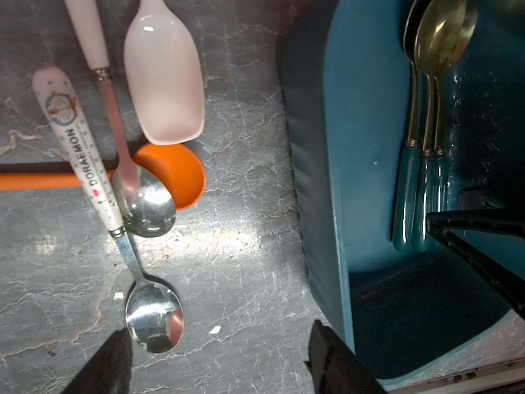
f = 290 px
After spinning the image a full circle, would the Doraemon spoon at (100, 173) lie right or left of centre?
left
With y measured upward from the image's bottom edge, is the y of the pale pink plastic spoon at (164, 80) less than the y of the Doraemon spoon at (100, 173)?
no
